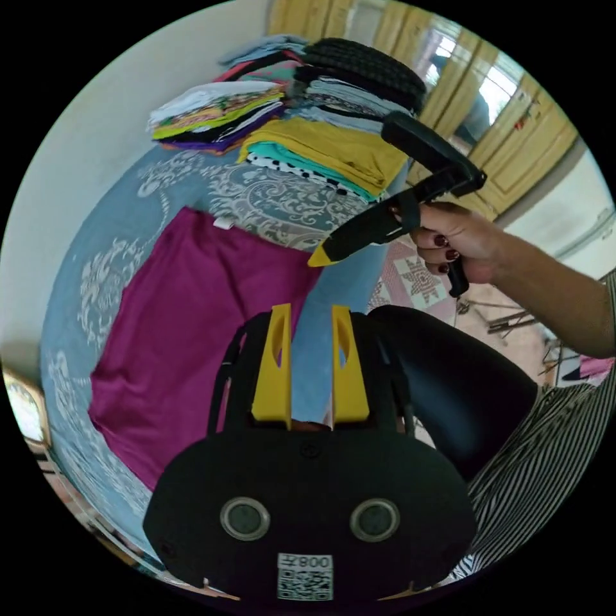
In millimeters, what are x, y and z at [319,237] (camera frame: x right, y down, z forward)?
(24, -226, 499)

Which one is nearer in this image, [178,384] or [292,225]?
[178,384]

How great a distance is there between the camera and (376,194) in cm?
48.4

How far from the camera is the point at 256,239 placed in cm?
47.4

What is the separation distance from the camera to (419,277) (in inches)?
60.91

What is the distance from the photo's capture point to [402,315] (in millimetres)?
434

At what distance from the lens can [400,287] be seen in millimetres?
1507

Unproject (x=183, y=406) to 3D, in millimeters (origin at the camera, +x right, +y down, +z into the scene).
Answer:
(-331, 236, 365)

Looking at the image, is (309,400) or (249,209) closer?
(309,400)

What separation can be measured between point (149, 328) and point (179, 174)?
734mm

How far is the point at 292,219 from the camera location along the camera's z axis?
512 millimetres

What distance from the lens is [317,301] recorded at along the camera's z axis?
455 mm

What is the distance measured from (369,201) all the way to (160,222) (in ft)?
2.58

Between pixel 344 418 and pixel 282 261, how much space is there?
0.44m

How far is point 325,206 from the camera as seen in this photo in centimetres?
53.5

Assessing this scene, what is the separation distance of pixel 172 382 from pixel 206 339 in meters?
0.16

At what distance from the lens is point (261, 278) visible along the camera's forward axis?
443 millimetres

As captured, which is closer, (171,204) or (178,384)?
(178,384)

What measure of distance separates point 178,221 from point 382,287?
1479 mm

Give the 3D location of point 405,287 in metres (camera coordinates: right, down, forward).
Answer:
(0.866, -0.249, 1.511)

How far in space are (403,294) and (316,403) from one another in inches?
55.66
